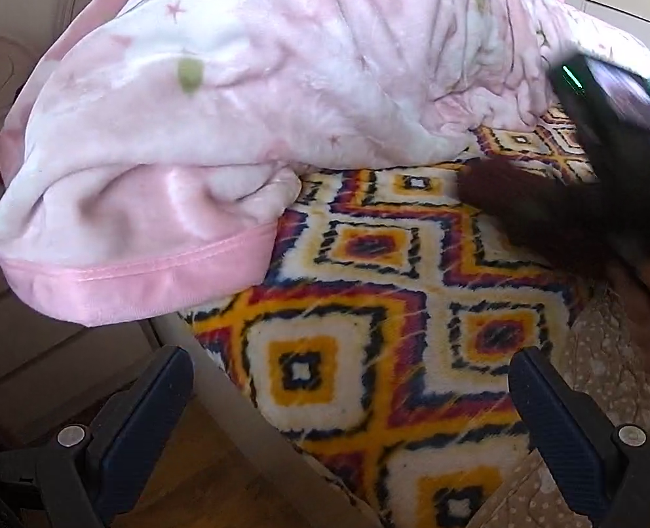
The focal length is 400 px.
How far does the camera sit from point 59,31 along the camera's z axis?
1.955 feet

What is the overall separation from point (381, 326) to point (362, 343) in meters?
0.019

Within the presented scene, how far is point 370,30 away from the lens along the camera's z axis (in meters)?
0.321

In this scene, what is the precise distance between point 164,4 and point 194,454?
2.230 ft

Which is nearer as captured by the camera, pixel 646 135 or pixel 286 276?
pixel 646 135

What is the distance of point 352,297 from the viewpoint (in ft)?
0.885

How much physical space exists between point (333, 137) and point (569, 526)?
34.6cm

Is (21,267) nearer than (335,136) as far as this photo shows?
Yes

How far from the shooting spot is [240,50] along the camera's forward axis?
10.68 inches

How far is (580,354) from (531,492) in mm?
115

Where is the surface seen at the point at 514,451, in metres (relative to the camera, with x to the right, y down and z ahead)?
(0.101, 0.105, 0.187)

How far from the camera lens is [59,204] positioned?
223 millimetres

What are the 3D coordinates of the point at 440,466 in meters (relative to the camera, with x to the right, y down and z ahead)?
(0.059, 0.109, 0.189)

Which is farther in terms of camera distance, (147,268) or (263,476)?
(263,476)

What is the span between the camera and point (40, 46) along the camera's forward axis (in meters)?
0.583

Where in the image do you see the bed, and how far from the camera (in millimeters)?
[354, 323], 253 millimeters

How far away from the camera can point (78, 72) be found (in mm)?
241

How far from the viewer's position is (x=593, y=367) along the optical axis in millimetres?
223
